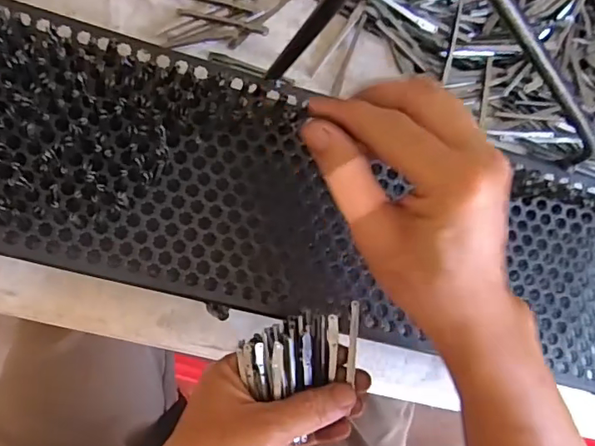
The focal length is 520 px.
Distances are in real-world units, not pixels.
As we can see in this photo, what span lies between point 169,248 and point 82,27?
0.138 meters

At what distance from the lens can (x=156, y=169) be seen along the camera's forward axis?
30.4 centimetres

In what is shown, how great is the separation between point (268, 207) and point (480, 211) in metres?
0.127

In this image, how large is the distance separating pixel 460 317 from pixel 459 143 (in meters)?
0.078

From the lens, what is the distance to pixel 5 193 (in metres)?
0.273

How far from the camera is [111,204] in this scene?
0.292m

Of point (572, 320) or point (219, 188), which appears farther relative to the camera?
point (572, 320)

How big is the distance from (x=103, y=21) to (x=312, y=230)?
210mm

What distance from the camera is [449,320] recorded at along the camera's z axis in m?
0.257

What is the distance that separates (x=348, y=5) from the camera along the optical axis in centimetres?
42.1

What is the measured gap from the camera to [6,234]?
0.272m

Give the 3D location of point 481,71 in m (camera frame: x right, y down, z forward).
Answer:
(0.137, -0.114, 0.449)

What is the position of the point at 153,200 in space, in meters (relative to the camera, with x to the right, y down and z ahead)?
(-0.087, -0.013, 0.302)

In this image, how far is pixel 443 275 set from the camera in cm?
24.5

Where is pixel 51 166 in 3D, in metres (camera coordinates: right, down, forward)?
(-0.141, -0.032, 0.281)

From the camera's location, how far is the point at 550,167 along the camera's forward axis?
0.394 meters

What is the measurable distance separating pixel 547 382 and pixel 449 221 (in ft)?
0.361

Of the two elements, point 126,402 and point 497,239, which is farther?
point 126,402

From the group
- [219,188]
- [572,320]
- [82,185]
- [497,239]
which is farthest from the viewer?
[572,320]

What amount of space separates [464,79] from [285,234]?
21.7cm

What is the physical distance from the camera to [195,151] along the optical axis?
0.314 metres

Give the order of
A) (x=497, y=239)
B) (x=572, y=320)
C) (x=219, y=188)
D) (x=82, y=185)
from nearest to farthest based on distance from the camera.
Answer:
(x=497, y=239)
(x=82, y=185)
(x=219, y=188)
(x=572, y=320)

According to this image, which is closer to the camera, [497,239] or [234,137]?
[497,239]
